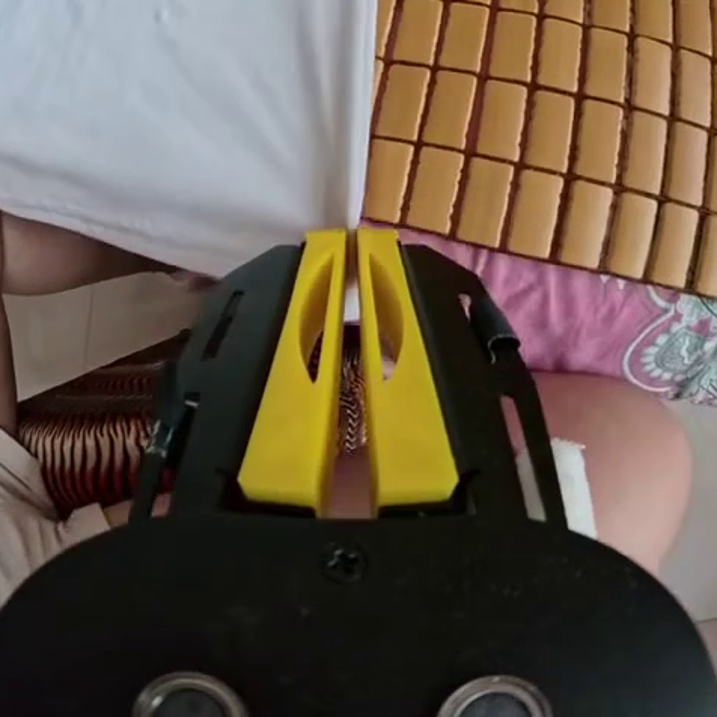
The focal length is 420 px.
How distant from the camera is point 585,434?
0.216 metres

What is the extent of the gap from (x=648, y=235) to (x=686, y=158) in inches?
2.01

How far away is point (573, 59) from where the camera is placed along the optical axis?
17.6 cm

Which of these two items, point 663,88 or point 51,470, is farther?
point 51,470

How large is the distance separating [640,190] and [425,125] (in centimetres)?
12.8

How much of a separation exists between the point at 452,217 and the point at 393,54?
0.103 m

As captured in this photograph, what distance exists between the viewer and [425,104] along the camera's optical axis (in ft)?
0.666

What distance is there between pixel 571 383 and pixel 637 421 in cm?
4.7

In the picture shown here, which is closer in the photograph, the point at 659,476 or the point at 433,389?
the point at 433,389

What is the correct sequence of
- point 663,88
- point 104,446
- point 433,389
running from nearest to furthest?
point 433,389
point 663,88
point 104,446

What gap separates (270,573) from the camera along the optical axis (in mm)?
53

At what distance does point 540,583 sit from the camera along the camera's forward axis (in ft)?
0.170

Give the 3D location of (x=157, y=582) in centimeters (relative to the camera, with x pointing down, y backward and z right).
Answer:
(3.2, -5.1, -2.6)

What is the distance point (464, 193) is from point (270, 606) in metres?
0.210

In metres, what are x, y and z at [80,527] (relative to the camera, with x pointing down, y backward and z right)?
(0.155, -0.301, -0.222)

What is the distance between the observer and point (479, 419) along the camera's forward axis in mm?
74

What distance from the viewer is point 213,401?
7.5 centimetres

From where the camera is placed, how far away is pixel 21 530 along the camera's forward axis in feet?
0.917

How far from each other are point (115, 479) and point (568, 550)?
38.1 cm

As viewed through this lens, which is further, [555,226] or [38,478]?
[38,478]

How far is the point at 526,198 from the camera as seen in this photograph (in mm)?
203

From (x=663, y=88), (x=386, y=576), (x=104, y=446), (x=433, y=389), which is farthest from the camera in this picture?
(x=104, y=446)

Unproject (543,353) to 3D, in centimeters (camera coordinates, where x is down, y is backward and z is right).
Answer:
(0.1, -25.3, 11.4)
